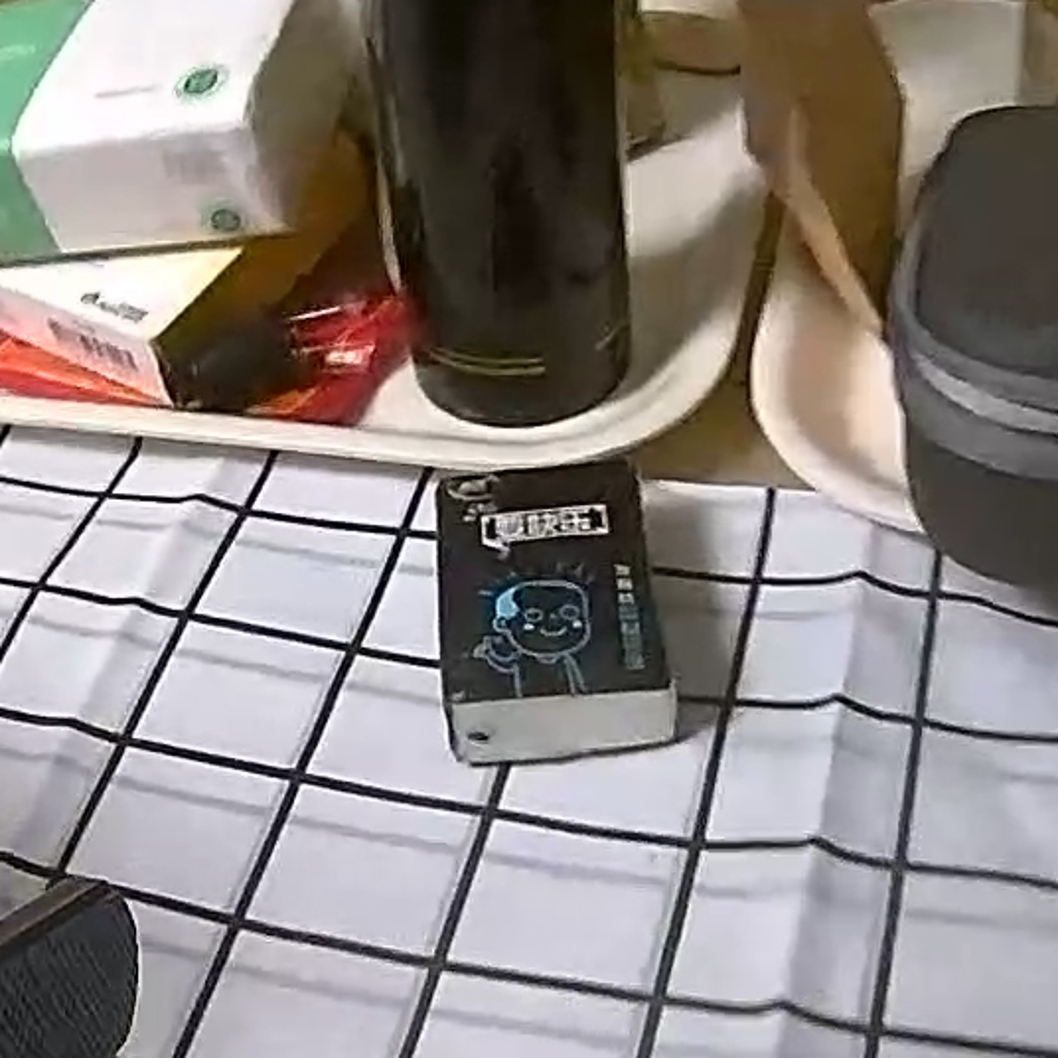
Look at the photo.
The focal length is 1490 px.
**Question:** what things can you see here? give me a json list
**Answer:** ["small black box with a cartoon face", "tall dark cylinder", "white and green box", "white and yellow box with a barcode", "shiny red packaging", "white tray", "dark grey container", "white cloth with black grid lines", "dark ridged object at the lower left edge"]

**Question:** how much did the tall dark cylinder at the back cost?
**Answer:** i can't tell what it cost from a photo.

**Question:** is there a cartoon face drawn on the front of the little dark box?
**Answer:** yes, there's a smiling cartoon face drawn on it in light blue lines.

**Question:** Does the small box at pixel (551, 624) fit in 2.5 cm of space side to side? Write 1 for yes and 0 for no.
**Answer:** 0

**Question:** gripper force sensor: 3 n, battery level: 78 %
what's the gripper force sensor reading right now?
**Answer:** the gripper force sensor reads 3 n.

